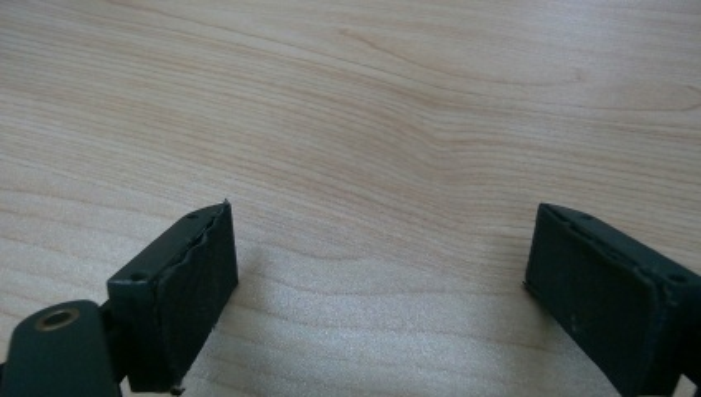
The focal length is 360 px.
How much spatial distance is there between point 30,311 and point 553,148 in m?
0.17

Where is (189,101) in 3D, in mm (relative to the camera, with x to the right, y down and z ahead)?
(-60, -36, 135)

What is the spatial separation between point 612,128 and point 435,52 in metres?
0.07

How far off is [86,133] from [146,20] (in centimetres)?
6.3

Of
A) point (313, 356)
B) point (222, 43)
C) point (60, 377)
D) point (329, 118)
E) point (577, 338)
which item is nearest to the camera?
point (60, 377)

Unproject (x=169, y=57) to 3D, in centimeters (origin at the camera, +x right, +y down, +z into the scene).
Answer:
(-7.4, -5.8, 14.7)

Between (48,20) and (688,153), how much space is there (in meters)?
0.26

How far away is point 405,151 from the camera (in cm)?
12.2

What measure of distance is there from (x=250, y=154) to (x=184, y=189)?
0.079 ft

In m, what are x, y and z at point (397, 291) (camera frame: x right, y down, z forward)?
(0.013, 0.026, 0.101)

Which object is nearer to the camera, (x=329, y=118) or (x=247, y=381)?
(x=247, y=381)

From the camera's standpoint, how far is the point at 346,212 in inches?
4.39

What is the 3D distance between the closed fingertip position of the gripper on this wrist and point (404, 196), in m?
0.01

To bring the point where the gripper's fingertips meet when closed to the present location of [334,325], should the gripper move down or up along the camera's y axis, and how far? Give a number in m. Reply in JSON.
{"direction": "down", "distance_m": 0.028}

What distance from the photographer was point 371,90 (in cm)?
13.5

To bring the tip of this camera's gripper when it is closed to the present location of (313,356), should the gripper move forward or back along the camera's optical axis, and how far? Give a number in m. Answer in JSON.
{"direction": "back", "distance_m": 0.019}

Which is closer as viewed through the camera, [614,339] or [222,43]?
[614,339]

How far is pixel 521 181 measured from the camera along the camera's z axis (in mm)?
116

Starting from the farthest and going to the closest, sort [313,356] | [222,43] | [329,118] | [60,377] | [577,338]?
[222,43], [329,118], [313,356], [577,338], [60,377]

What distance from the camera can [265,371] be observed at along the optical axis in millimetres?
92

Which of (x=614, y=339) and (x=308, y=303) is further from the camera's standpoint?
(x=308, y=303)

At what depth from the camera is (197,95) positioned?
136 millimetres

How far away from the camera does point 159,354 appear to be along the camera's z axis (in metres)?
0.06

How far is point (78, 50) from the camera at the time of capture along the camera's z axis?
150 mm

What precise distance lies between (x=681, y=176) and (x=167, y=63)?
0.19 metres

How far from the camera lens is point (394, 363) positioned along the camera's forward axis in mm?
93

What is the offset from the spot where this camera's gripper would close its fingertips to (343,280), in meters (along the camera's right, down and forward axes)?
(-0.011, 0.017, -0.010)
